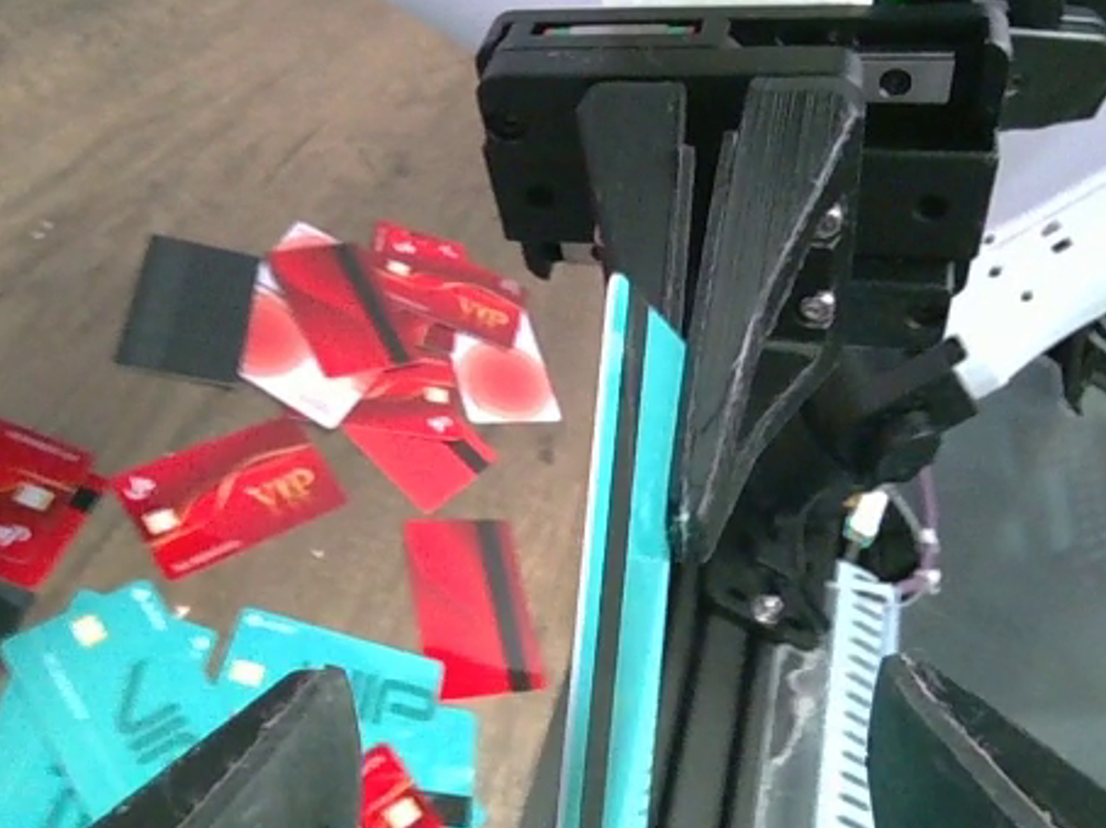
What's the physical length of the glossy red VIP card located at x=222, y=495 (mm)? around 82 mm
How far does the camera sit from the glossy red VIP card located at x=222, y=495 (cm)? Somewhere near 40.9 cm.
